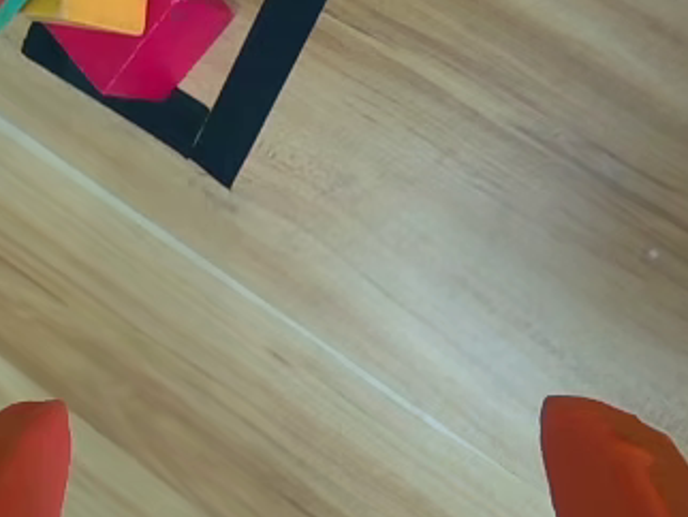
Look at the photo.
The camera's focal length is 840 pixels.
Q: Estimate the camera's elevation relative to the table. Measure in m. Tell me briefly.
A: The camera is 0.278 metres above the table.
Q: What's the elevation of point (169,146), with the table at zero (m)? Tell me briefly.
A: Relative to the table, the height of point (169,146) is 0.000 metres.
